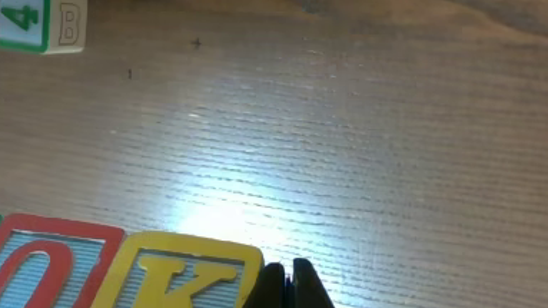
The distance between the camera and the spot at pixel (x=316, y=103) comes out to 21.9 cm.
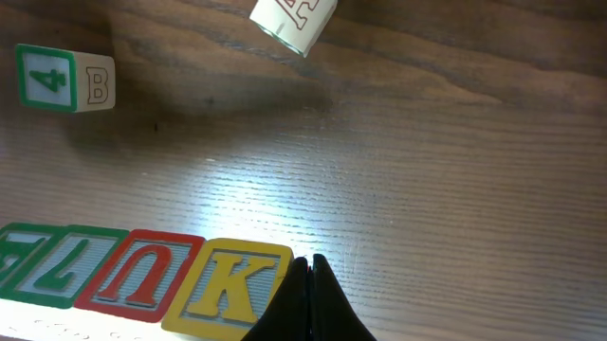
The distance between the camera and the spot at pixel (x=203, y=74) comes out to 17.4 cm.
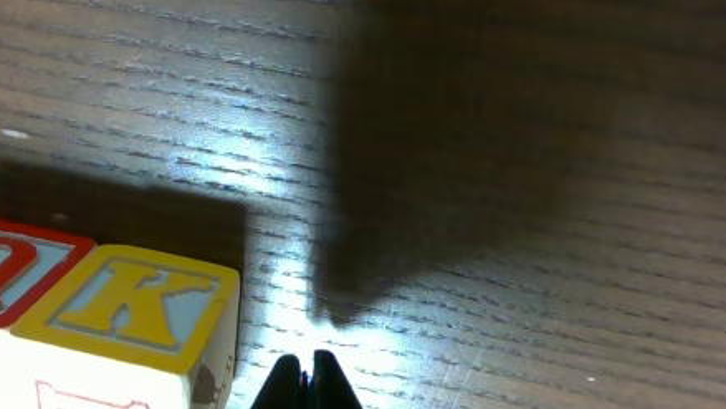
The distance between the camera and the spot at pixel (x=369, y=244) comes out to 9.7 cm.
